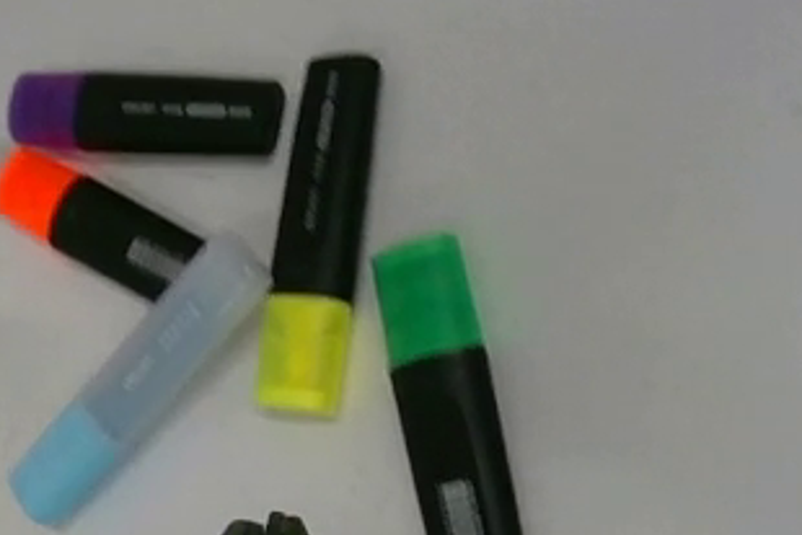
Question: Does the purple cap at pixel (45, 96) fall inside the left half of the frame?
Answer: Yes

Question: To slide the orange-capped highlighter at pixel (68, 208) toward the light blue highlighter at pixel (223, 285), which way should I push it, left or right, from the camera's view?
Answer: Right

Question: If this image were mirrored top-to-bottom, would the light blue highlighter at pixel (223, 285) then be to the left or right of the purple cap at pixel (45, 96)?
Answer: Right

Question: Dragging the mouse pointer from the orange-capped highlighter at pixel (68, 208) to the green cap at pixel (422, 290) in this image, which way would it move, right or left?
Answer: Right

